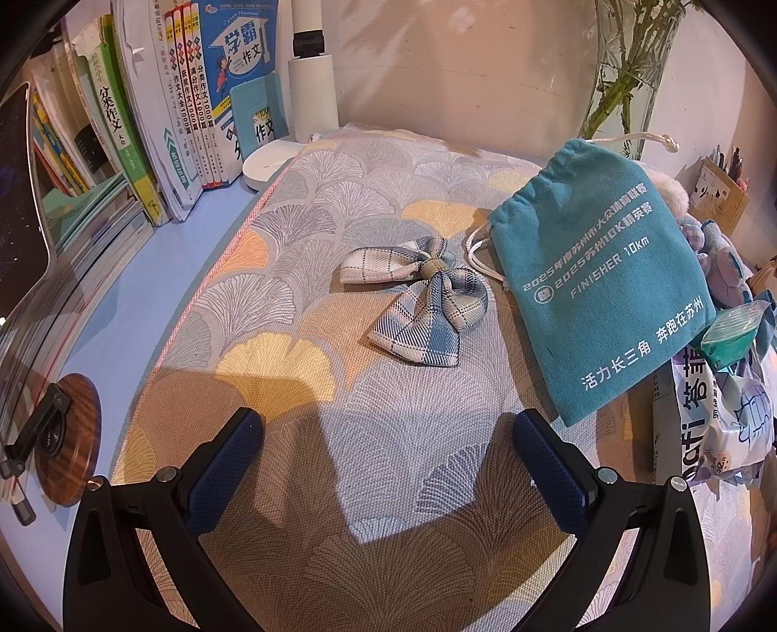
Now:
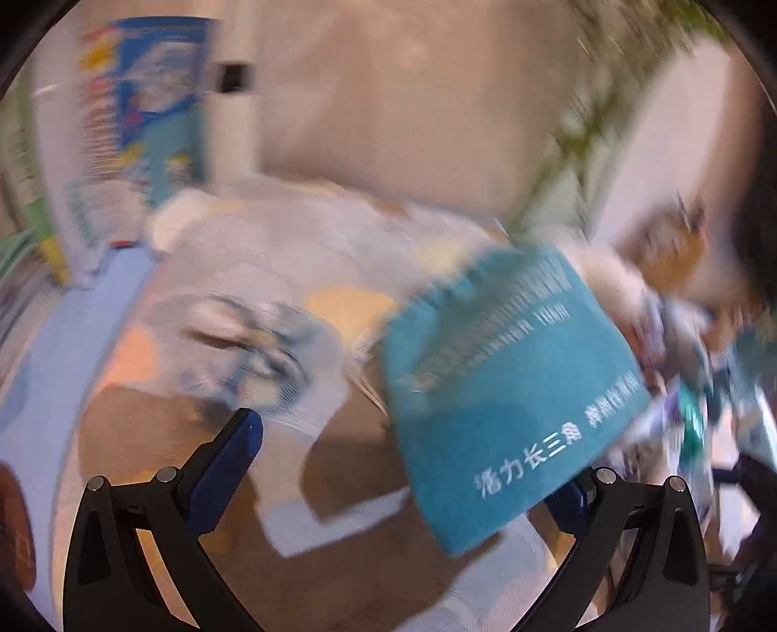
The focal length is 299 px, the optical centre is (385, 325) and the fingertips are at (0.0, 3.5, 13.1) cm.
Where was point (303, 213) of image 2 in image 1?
[389, 148]
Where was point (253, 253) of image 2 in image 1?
[352, 174]
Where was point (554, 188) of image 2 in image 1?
[604, 130]
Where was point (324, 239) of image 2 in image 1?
[411, 167]
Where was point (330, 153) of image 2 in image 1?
[401, 107]
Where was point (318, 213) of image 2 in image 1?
[402, 148]
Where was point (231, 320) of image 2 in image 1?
[340, 222]
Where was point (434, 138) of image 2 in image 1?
[492, 92]
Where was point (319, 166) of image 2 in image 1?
[390, 121]
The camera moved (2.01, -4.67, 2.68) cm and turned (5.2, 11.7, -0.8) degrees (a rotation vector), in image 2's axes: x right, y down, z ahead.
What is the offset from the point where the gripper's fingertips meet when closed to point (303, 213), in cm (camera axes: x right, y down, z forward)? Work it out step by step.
In image 1: (389, 148)
Lens distortion: too large to triangulate
Estimated depth ≈ 21.1 cm
Right of the camera ≈ -6.2 cm
Down from the camera ≈ -8.5 cm
Offset = (right, down, depth) - fingertips = (-6.2, -8.5, 21.1) - (0.0, 3.5, 13.1) = (-6.2, -12.0, 8.0) cm
Would closing now pinch that exact spot? no
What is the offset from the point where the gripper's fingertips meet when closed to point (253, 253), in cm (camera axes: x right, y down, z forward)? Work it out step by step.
In image 1: (352, 174)
Lens distortion: too large to triangulate
Estimated depth ≈ 17.6 cm
Right of the camera ≈ -8.6 cm
Down from the camera ≈ -4.7 cm
Offset = (right, down, depth) - fingertips = (-8.6, -4.7, 17.6) - (0.0, 3.5, 13.1) = (-8.6, -8.2, 4.5) cm
Would closing now pinch that exact spot? no
